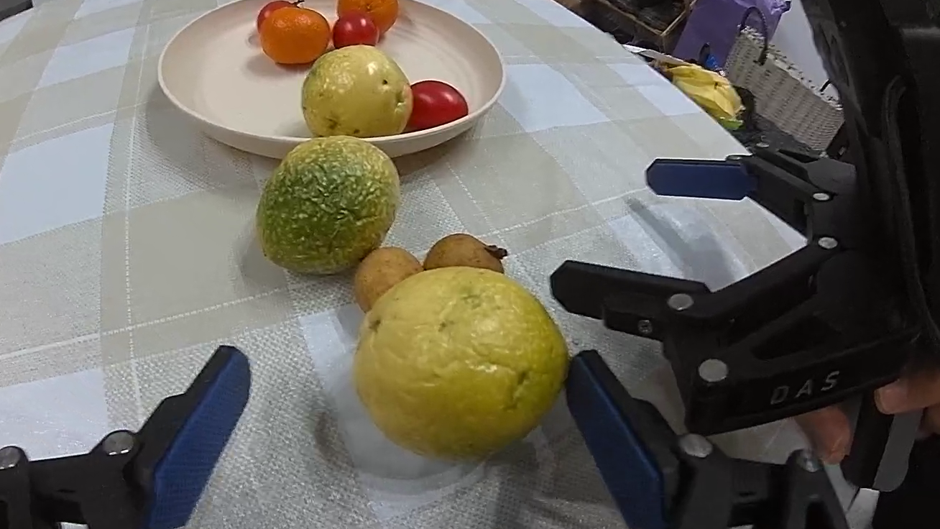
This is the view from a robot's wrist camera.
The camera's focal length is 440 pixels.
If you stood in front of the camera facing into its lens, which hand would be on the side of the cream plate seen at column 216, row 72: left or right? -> right
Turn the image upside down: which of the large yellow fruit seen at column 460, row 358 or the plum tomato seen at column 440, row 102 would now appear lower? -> the plum tomato
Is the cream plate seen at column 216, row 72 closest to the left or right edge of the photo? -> left
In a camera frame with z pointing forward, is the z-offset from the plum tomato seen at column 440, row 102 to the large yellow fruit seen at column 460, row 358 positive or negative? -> negative
